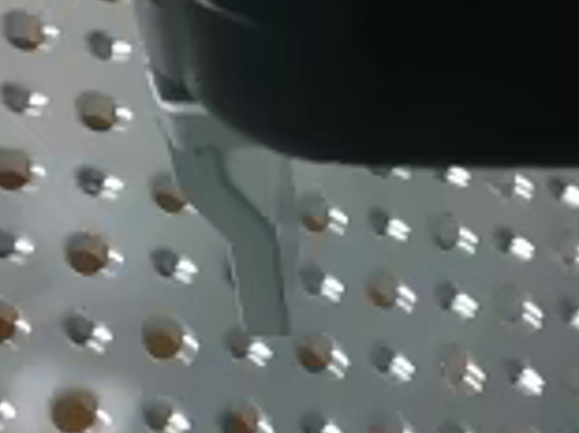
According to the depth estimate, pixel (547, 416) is 221 mm from the camera.
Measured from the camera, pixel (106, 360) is 201 mm away.
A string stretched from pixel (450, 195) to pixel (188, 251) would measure 57 mm.
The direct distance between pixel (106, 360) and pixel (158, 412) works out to 13 mm.
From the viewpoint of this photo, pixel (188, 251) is 213 mm away.
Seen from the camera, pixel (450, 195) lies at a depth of 234 mm.
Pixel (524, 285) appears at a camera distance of 231 mm.
